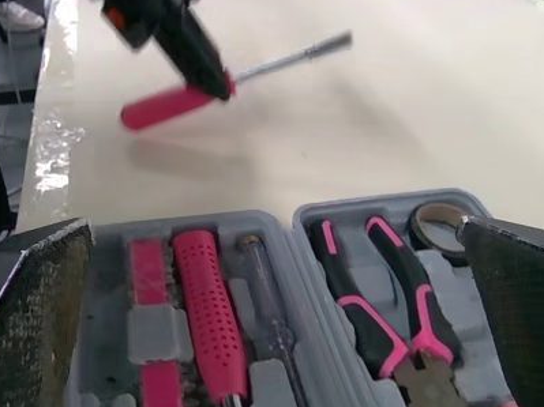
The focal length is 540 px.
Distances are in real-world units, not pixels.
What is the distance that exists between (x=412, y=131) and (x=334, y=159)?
0.08m

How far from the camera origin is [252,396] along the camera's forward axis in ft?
0.76

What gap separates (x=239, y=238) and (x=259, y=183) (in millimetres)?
66

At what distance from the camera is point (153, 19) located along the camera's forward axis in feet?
1.09

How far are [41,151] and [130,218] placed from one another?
0.11 m

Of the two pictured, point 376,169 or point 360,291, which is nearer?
point 360,291

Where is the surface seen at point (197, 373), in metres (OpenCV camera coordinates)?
(-0.035, 0.078, 0.240)

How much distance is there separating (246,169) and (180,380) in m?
0.17

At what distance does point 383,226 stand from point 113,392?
0.558ft

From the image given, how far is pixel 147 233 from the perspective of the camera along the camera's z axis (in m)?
0.30

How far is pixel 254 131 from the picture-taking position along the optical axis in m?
0.41

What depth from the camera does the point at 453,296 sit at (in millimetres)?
283

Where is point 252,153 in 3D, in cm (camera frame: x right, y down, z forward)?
(-1.5, -3.6, 38.5)

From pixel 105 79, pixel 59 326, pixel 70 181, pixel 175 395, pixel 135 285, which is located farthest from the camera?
pixel 105 79

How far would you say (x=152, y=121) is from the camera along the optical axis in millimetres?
391

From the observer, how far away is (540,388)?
0.08 meters

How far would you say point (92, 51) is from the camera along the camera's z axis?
50.6 cm

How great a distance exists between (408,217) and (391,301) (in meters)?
0.07

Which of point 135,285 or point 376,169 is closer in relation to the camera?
point 135,285

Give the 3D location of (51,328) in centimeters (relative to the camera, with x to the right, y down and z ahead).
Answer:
(-3.3, 1.9, 7.6)

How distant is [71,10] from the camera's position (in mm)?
581

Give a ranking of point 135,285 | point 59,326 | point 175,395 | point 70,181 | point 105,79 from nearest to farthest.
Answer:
point 59,326 → point 175,395 → point 135,285 → point 70,181 → point 105,79
